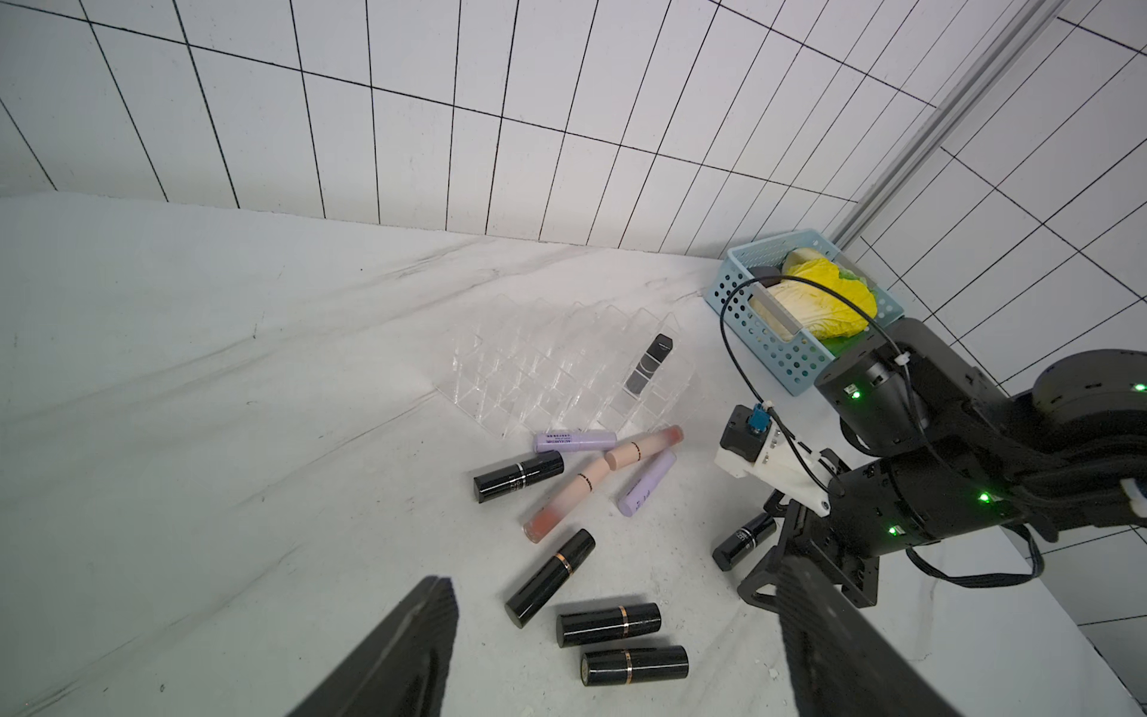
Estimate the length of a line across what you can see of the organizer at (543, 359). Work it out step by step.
Physical size ≈ 29.1 cm
Edge pixels: (453, 362), (699, 381)
Apparent size = √((699 − 453)² + (381 − 362)²) = 247 px
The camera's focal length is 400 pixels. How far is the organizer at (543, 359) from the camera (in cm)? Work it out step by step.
Distance from the camera = focal length × physical size ÷ apparent size = 400 × 29.1 ÷ 247 = 47.1 cm
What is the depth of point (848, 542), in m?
0.277
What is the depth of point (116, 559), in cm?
23.7
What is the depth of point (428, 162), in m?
0.461
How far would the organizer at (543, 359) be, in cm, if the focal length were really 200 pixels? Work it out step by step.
Distance from the camera = focal length × physical size ÷ apparent size = 200 × 29.1 ÷ 247 = 23.6 cm
